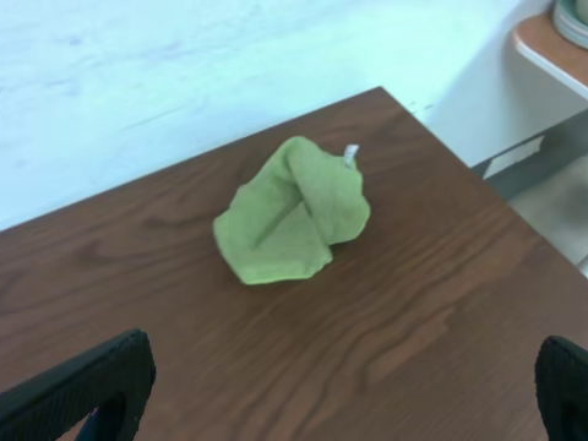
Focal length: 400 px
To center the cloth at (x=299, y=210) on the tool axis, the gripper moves 4 cm left and 9 cm down.
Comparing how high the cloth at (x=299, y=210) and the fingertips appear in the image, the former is higher.
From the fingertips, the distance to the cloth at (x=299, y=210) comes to 32 cm.
